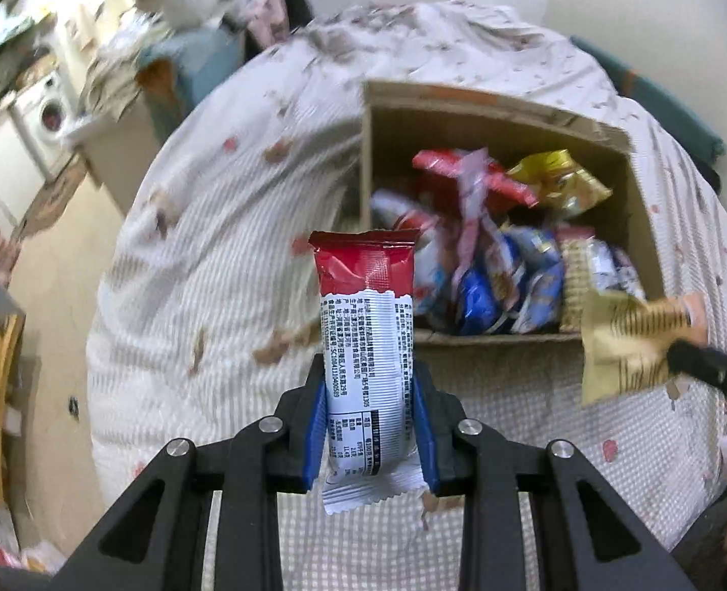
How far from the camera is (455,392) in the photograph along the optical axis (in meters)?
0.23

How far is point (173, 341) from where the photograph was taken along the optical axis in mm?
256

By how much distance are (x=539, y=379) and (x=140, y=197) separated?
1.522 ft

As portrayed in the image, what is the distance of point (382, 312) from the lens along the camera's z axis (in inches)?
4.26

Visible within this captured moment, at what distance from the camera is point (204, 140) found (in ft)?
1.09

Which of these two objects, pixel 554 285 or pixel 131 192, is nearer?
pixel 554 285

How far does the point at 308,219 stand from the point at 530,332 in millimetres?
248

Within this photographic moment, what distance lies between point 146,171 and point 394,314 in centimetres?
77.3

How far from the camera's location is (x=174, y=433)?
0.20 meters

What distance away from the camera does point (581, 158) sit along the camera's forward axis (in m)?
0.24

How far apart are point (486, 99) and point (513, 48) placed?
902 millimetres

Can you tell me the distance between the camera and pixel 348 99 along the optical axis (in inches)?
19.03

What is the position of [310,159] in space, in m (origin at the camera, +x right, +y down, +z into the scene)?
(-0.068, -0.174, 0.370)

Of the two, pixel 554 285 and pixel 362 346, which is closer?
pixel 362 346

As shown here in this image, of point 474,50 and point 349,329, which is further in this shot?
point 474,50

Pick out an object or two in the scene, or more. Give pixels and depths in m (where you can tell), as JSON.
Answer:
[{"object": "pale floor", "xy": [63, 288]}, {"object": "front-loading washing machine", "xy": [45, 111]}, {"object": "bed", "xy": [225, 247], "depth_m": 0.303}]

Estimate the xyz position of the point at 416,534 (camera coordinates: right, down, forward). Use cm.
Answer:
(3.8, 17.4, 17.6)

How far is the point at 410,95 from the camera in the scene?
0.35 m
